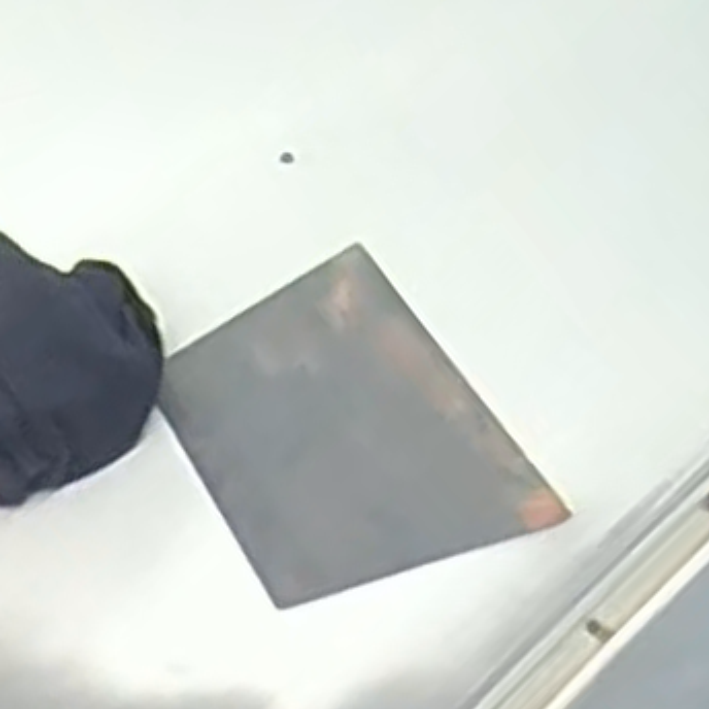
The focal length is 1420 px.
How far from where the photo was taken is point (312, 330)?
1.686 feet

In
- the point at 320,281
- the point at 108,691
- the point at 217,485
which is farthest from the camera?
the point at 320,281

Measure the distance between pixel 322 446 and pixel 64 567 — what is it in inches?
3.71

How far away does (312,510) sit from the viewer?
467 mm

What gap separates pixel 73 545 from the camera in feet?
1.53

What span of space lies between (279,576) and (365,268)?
0.428 ft

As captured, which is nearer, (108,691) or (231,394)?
(108,691)

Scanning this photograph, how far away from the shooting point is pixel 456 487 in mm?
465

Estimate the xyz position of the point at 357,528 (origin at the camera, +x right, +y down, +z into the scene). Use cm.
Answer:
(0.1, 5.7, 46.1)

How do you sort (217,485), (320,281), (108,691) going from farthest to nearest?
(320,281)
(217,485)
(108,691)

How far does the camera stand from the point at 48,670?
0.44m

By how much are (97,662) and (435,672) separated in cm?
10.6

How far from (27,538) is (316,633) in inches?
4.16

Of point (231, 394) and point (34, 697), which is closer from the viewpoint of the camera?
point (34, 697)

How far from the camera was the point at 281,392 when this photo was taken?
498 millimetres

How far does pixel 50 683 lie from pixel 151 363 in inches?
4.58

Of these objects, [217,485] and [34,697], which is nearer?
[34,697]

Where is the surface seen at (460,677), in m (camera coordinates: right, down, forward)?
(0.032, 0.097, 0.419)

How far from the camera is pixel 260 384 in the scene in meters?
0.50

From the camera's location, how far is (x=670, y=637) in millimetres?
418

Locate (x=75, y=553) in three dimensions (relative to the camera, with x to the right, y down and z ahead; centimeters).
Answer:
(-9.2, 6.6, 46.4)

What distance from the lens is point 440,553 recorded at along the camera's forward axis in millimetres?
458
